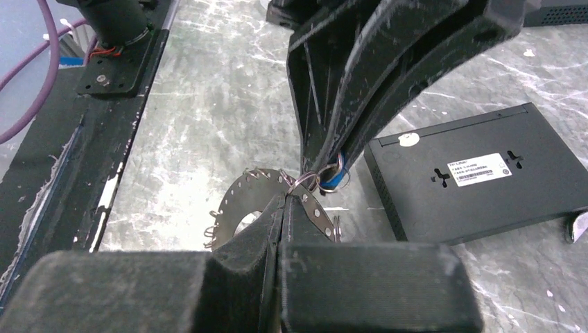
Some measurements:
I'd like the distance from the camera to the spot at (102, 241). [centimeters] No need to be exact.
about 26 centimeters
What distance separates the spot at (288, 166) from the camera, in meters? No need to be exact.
about 0.29 meters
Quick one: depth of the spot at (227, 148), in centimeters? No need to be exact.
about 30 centimeters
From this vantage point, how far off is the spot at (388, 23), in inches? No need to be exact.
about 4 inches
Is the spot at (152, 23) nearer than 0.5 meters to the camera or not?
yep
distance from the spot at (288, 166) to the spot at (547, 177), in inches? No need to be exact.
about 8 inches
